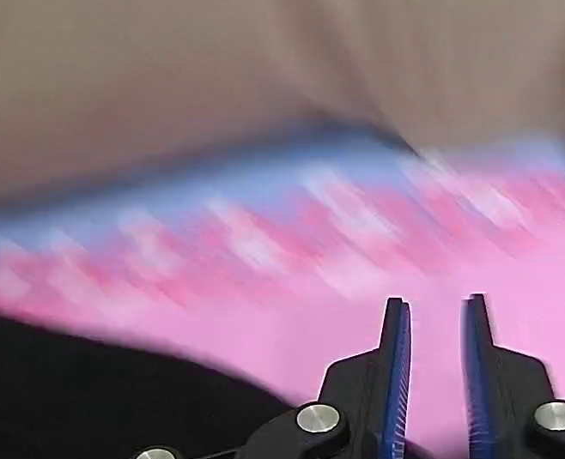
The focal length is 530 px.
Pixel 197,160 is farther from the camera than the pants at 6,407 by 29.3 cm.
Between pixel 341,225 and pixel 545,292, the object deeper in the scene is pixel 341,225.
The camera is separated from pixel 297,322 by 35.0 cm.
